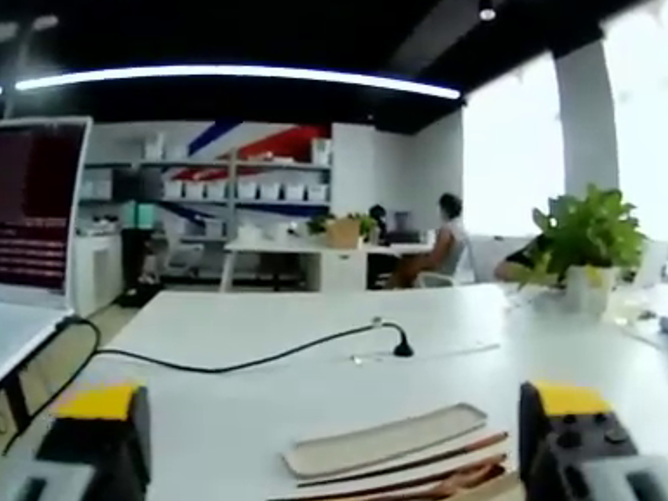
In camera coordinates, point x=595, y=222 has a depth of 0.80 m.
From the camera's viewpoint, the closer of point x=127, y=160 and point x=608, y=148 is point x=608, y=148.
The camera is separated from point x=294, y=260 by 3.94 m.
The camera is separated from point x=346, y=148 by 5.13 m.
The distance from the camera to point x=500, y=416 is 0.38 m.
